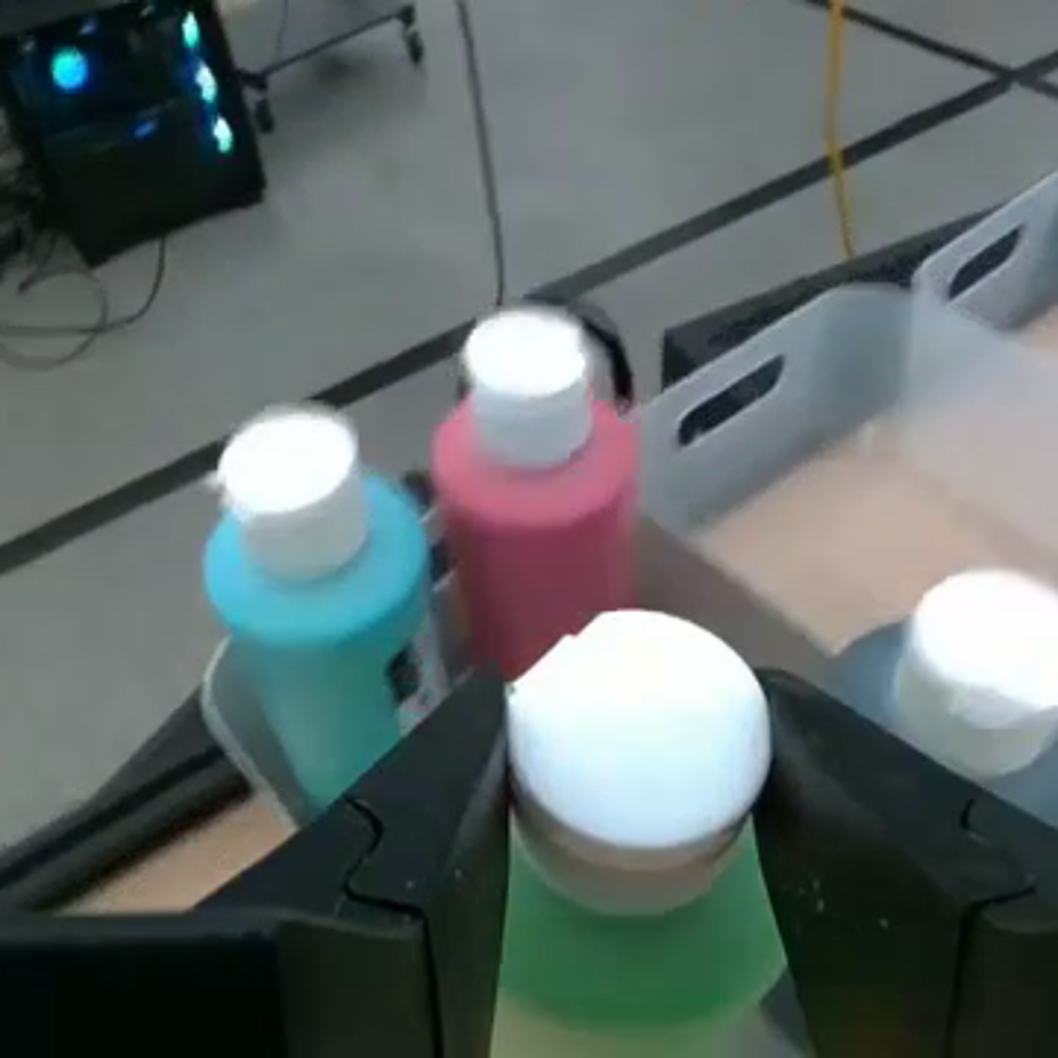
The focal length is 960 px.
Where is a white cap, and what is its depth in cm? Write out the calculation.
Pixel: (636, 721)
Endpoints: (637, 612), (637, 912)
Span in the image = 912 - 612 = 300 px
Real span: about 3.0 cm
Depth = focal length * real span / span in the image = 960 * 3.0 / 300 = 9.6 cm
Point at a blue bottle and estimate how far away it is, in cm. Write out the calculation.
Pixel: (318, 556)
Endpoints: (229, 645), (425, 538)
Span in the image = sqrt((425 - 229)^2 + (645 - 538)^2) = 223 px
Real span: about 4.9 cm
Depth = focal length * real span / span in the image = 960 * 4.9 / 223 = 21.1 cm
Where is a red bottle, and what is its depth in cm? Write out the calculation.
Pixel: (533, 442)
Endpoints: (442, 509), (634, 465)
Span in the image = sqrt((634 - 442)^2 + (509 - 465)^2) = 197 px
Real span: about 4.6 cm
Depth = focal length * real span / span in the image = 960 * 4.6 / 197 = 22.4 cm
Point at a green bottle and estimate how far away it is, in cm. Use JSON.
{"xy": [645, 953], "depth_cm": 10.5}
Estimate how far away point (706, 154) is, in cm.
230.3
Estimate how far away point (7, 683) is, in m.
1.41
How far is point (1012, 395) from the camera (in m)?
0.34
